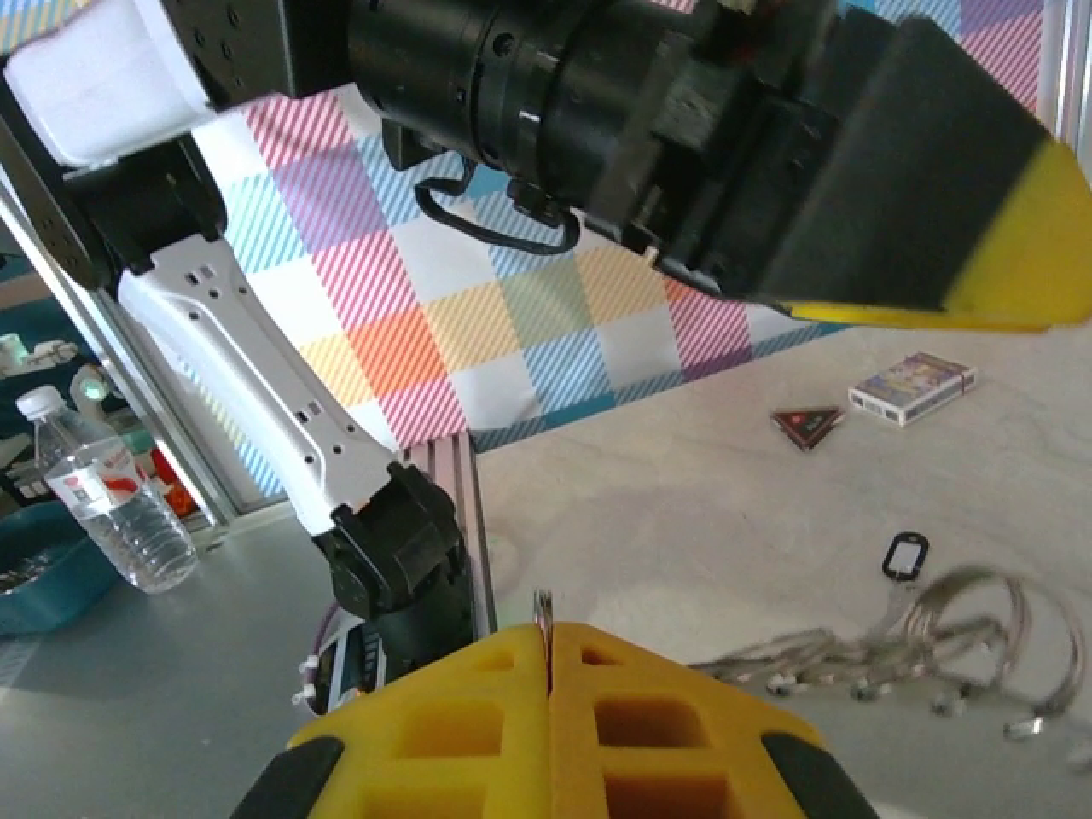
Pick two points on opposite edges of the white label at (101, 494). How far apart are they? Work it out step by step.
Physical size ≈ 4.7 cm
Opposite edges: (88, 465), (109, 511)
Apparent size = sqrt((109 - 88)^2 + (511 - 465)^2) = 51 px
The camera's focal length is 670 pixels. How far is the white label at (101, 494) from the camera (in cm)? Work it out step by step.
Distance = focal length * physical size / apparent size = 670 * 4.7 / 51 = 61.7 cm
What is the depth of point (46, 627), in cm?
66.0
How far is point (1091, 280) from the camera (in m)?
0.125
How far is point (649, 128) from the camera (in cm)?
13.5
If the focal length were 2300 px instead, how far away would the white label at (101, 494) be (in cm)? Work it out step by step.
Distance = focal length * physical size / apparent size = 2300 * 4.7 / 51 = 212.0 cm
